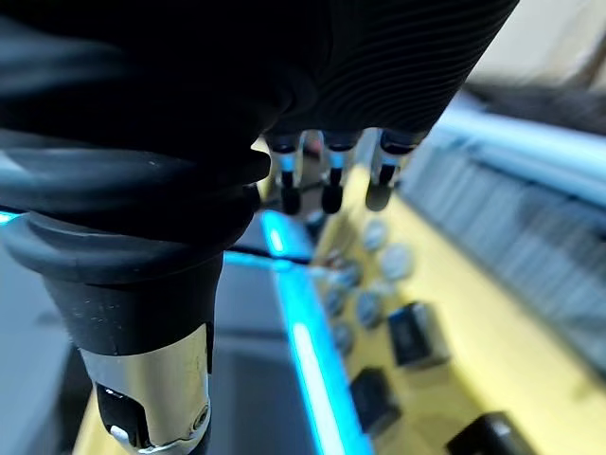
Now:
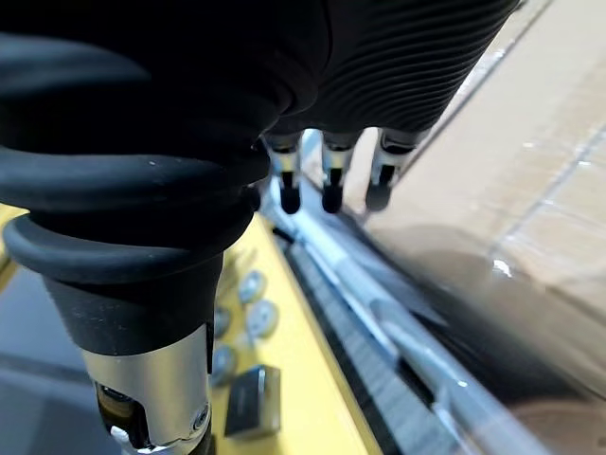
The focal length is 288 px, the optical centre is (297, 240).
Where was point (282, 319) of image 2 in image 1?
[421, 256]
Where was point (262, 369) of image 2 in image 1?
[417, 304]
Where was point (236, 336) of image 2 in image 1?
[373, 282]
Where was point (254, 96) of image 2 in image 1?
on the gripper
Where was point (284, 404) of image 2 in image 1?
[449, 333]
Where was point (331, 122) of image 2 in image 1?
on the gripper
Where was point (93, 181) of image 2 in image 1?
on the gripper
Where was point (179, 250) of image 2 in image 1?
on the gripper
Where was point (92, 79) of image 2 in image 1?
on the gripper
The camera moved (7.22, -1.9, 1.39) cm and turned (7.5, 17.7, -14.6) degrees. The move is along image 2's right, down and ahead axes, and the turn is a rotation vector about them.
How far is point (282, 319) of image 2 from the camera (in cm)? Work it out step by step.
In image 1: (421, 256)
Lens distortion: small
Without the rotation = (421, 256) rotated by (-7.5, -17.7, 14.6) degrees = (315, 310)
Disparity in x = 315 - 282 = 33 px
Pixels from centre = 315 - 297 = 18 px
Depth = (focal length · move right - pixels from centre · move ahead) / disparity = (288 · 7.22 - 18 · 1.39) / 33 = (2079.36 - 25.02) / 33 = 2054.34 / 33 = 62.3 cm
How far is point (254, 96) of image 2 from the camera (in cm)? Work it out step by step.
In image 1: it moves with the camera, so can't triangulate
Estimated depth ≈ 5.7 cm
